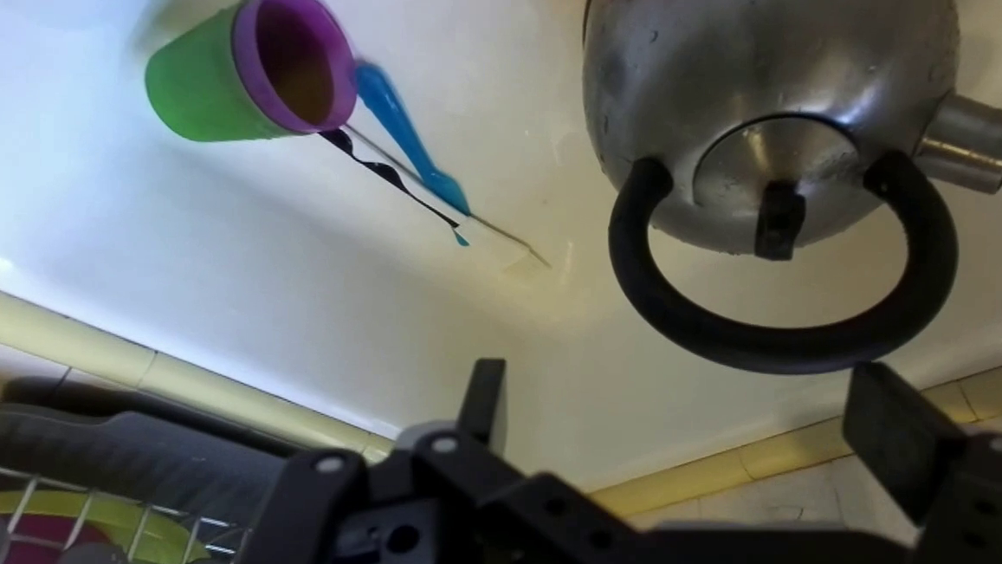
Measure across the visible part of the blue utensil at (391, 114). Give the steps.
Real size ≈ 12.7 cm
Edge pixels: (356, 61), (453, 207)
Size in the image = √((453 - 356)² + (207 - 61)²) = 175 px
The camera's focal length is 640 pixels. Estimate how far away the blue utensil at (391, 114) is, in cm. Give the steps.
Distance from the camera = focal length · real size / size in the image = 640 · 12.7 / 175 = 46.4 cm
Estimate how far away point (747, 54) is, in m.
0.262
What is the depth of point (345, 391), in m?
0.469
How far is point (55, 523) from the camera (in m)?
0.376
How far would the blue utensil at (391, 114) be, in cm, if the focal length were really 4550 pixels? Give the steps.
Distance from the camera = focal length · real size / size in the image = 4550 · 12.7 / 175 = 330.2 cm
